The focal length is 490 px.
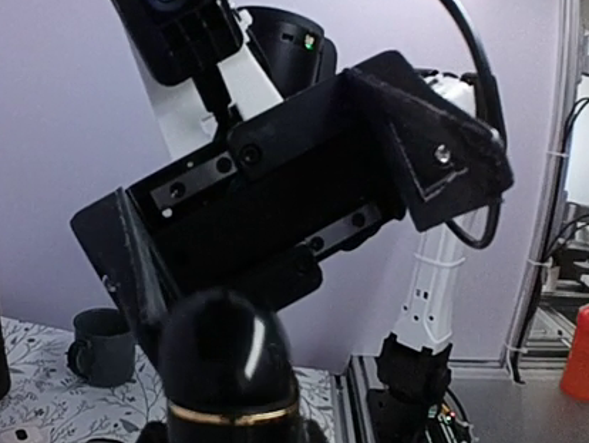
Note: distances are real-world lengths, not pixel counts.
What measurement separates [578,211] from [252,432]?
0.840 metres

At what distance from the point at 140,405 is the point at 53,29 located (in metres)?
0.606

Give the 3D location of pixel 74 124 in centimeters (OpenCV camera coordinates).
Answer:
(-35.7, -15.8, 72.5)

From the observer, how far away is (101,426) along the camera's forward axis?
531 millimetres

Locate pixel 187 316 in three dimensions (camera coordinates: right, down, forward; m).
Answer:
(-0.016, 0.014, 0.071)

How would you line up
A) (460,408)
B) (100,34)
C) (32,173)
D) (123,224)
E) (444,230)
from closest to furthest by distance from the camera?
(123,224), (444,230), (460,408), (100,34), (32,173)

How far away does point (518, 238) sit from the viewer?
76.8cm

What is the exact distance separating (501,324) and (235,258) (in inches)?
29.63

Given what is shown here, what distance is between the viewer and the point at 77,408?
1.819ft

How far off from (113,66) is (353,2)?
39.2 cm

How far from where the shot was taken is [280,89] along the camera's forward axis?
24.1 cm

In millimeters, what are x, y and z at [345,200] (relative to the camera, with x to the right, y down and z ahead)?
(20, -8, 191)

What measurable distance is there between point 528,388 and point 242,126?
77.4cm

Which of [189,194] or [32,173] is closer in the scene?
[189,194]

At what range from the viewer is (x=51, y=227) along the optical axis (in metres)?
0.765

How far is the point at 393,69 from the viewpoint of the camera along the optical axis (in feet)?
0.516

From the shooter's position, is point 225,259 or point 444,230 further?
point 444,230

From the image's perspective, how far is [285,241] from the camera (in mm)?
188

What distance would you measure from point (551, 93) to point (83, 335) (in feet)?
2.632

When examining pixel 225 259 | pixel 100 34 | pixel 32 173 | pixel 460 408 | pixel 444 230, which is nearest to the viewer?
pixel 225 259

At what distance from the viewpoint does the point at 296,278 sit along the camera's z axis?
0.601 feet

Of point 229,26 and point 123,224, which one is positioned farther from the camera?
point 229,26

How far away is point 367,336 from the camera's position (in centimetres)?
81.1
